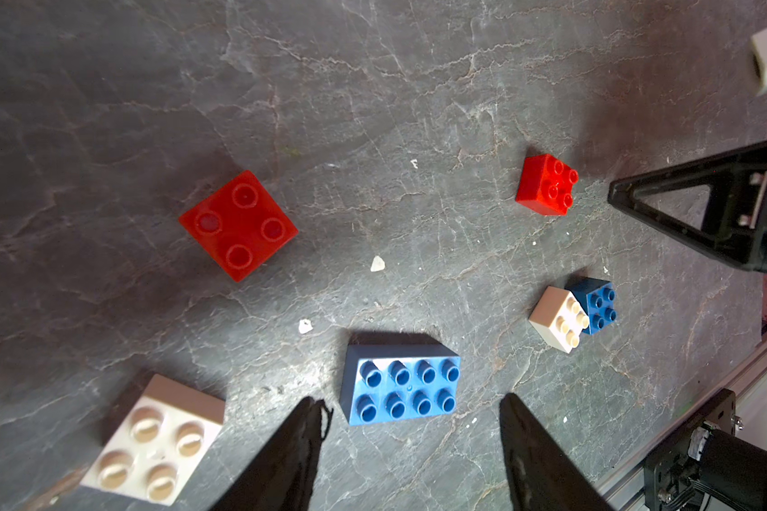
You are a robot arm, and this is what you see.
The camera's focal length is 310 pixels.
Is the pointing axis of your fingers within 2.7 centimeters of the long blue studded plastic brick @ column 399, row 380? Answer: Nope.
I need to point straight at the white square brick @ column 151, row 455. How much left/right, how much up/down in centimetres? Answer: 9.7 centimeters to the left, 3.1 centimeters down.
How far does the hand need to go straight ahead to be even with the long blue studded plastic brick @ column 399, row 380 in centimetres? Answer: 5.0 centimeters.
